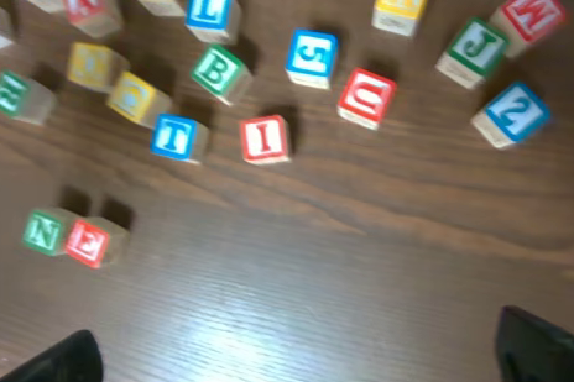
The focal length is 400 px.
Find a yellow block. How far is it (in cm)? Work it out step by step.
Position in the image: (132, 97)
Edge pixels: (121, 113), (142, 81)
Size in pixels = sqrt((142 - 121)^2 + (113 - 81)^2) = 38 px
Real size: about 2.9 cm
Depth = focal length * real size / size in pixels = 400 * 2.9 / 38 = 30.5 cm
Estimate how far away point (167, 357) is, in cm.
32.9
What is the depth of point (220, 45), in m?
0.318
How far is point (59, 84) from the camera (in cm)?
34.2
